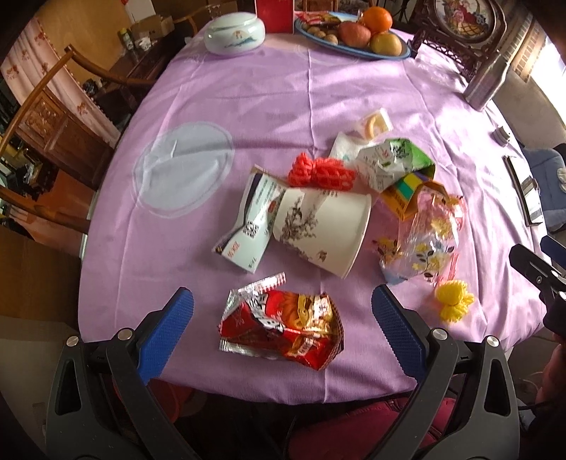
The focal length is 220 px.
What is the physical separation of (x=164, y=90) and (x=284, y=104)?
25.1 centimetres

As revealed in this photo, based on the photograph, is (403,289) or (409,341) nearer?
(409,341)

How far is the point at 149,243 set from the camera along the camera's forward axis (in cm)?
23.0

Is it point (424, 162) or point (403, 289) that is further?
point (403, 289)

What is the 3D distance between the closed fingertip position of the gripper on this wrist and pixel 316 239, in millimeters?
78

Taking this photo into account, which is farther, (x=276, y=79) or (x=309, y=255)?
(x=276, y=79)

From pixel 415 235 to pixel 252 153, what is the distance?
8.40 inches

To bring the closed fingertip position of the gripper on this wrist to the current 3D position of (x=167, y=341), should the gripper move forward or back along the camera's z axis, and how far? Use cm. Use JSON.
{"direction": "back", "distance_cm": 5.4}

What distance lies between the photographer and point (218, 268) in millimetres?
223

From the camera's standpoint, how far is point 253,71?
0.330 meters

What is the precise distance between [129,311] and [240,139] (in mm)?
265

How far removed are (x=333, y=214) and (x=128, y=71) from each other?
1883 millimetres

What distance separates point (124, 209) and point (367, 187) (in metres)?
0.312

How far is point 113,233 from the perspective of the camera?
23.0 centimetres

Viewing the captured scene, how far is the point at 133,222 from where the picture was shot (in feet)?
0.781

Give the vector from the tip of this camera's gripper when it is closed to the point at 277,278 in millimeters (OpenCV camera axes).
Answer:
(-6, 12, 63)

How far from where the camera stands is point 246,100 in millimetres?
301

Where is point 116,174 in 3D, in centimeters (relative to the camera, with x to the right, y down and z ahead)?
(-25.8, -8.0, 25.7)

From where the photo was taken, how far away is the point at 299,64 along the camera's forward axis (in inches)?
13.38

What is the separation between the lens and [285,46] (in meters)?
0.368

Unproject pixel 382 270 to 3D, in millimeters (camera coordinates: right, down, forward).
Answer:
(106, 47, 213)

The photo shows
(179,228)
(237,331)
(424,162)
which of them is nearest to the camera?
(237,331)

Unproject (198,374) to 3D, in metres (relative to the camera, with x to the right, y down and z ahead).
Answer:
(-0.090, 0.156, 0.179)

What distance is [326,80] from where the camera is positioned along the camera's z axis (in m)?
0.317

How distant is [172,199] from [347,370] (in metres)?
0.281

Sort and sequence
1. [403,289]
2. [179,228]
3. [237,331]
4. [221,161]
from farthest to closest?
[221,161] > [179,228] > [403,289] > [237,331]

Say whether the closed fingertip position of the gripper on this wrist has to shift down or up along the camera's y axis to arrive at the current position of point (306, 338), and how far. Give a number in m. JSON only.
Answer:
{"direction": "down", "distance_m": 0.058}
